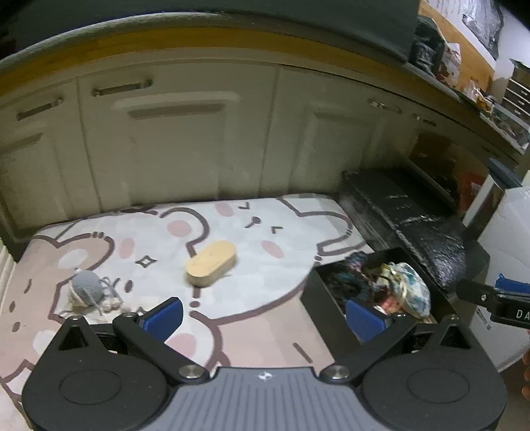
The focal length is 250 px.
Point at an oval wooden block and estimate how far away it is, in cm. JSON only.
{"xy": [212, 263], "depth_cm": 35.7}
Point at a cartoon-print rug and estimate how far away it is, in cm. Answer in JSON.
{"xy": [251, 232], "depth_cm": 45.1}
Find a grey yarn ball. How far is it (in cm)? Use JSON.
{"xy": [87, 287], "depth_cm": 26.8}
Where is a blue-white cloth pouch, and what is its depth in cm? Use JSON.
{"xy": [409, 287], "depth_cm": 29.6}
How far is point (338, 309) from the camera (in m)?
0.273
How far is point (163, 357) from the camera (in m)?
0.066
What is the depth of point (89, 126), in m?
0.310
